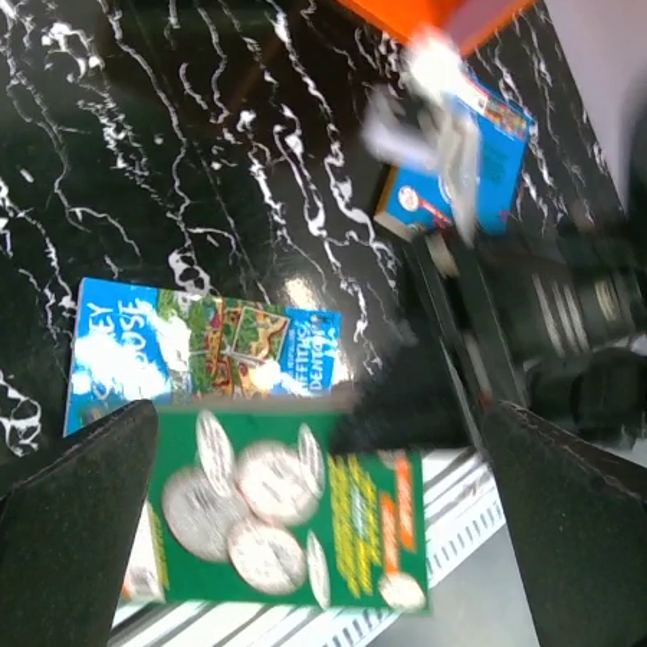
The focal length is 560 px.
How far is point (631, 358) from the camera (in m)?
0.491
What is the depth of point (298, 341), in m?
0.450
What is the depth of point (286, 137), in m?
0.502
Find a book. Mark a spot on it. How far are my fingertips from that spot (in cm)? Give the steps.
Where the fingertips would meet: pixel (325, 414), depth ≈ 14.9 cm
Book: pixel (255, 516), depth ≈ 29.9 cm
Ahead = object depth - fingertip depth = 29.9 - 14.9 = 15.0 cm
Right of the fingertips ≈ -4.0 cm
Down from the fingertips ≈ 7.4 cm
Straight-line distance = √(ahead² + right² + down²) = √(15.0² + (-4.0)² + 7.4²) = 17.2 cm
